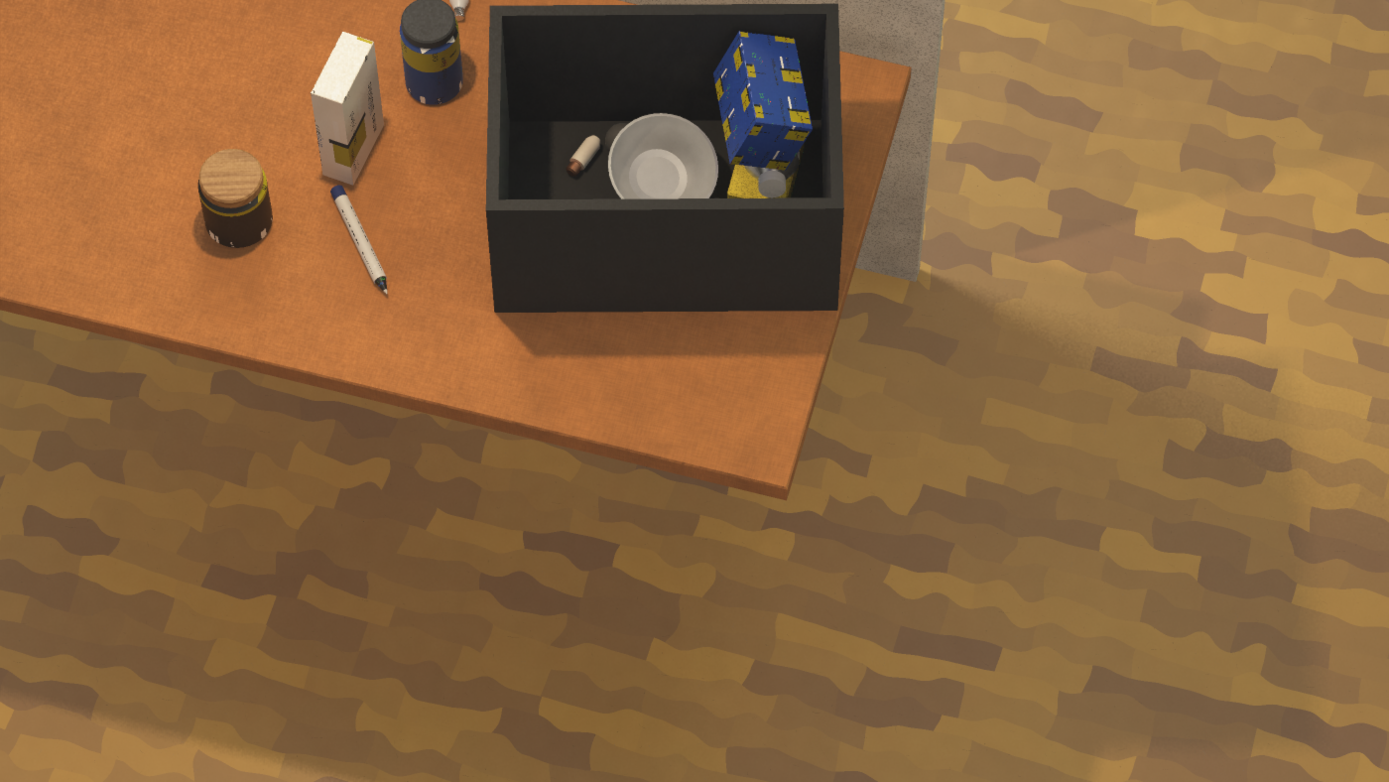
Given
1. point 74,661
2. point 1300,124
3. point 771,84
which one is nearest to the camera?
point 771,84

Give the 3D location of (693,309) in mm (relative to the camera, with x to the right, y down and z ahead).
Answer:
(-2, -90, 4644)

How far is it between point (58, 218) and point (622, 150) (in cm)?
63.7

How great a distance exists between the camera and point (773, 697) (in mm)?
5172

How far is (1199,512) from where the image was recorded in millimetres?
5293

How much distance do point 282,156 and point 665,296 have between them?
479 mm

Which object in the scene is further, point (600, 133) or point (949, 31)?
point (949, 31)

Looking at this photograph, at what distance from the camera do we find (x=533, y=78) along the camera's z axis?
15.368 feet

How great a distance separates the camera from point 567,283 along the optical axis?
15.065ft

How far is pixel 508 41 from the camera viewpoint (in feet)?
15.146

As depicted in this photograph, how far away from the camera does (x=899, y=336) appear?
213.13 inches

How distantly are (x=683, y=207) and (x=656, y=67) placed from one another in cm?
26.8

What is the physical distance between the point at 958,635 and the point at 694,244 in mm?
893

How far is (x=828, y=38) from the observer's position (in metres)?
4.558

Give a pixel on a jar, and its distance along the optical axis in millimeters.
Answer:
(431, 52), 4677 millimeters

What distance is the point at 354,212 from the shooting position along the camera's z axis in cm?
469.5

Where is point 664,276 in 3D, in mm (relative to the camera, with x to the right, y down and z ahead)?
(-33, -125, 4580)

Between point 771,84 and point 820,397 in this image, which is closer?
point 771,84
